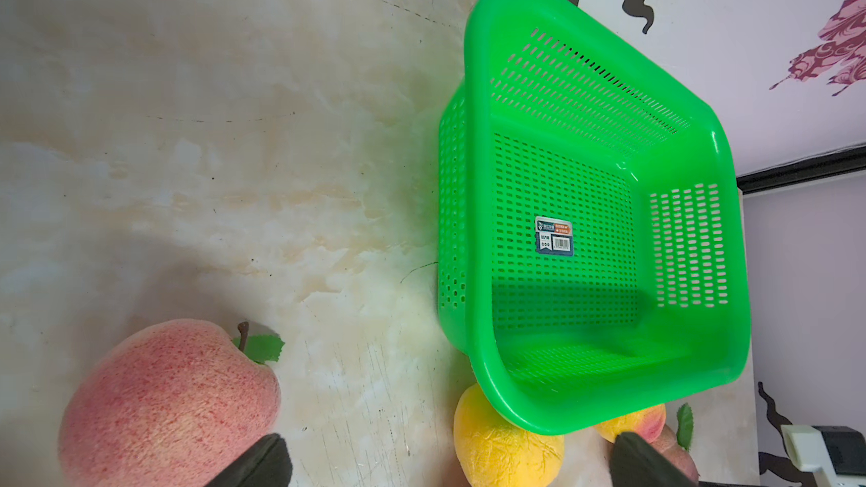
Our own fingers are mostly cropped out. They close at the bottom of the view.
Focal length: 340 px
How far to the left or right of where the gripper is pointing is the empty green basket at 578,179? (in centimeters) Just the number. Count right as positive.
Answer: +14.4
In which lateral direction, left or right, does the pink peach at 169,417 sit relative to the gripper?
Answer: left
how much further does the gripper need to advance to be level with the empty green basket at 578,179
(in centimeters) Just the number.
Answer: 30.8
